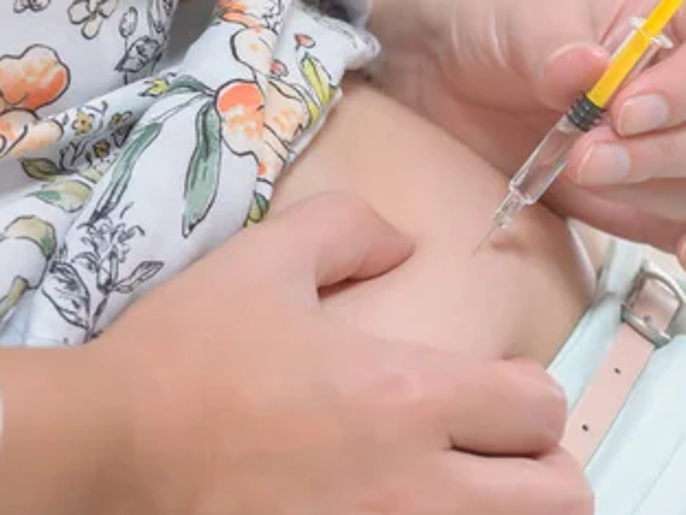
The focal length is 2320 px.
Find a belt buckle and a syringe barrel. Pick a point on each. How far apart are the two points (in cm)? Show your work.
Belt buckle: pixel (647, 318), depth ≈ 64.0 cm
Syringe barrel: pixel (573, 130), depth ≈ 61.0 cm
Gap in the image plane ≈ 5.5 cm
Depth gap = 64.0 − 61.0 = 3.0 cm
Distance = √(gap in the image plane² + depth gap²) = √(5.5² + 3.0²) = 6.3 cm
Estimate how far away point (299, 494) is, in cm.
54.6
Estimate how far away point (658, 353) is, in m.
0.635
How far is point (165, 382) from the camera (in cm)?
53.1
